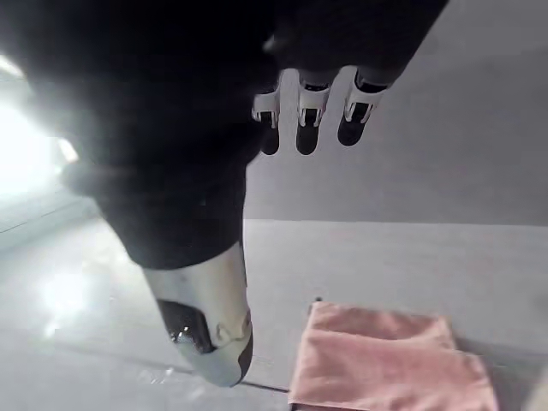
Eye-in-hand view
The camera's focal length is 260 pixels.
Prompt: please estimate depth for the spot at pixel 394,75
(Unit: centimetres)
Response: approximately 10.1 centimeters

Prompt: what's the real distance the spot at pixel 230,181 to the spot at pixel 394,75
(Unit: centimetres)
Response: approximately 7.9 centimeters

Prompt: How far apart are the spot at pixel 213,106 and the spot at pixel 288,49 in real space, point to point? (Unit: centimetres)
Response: approximately 3.1 centimeters

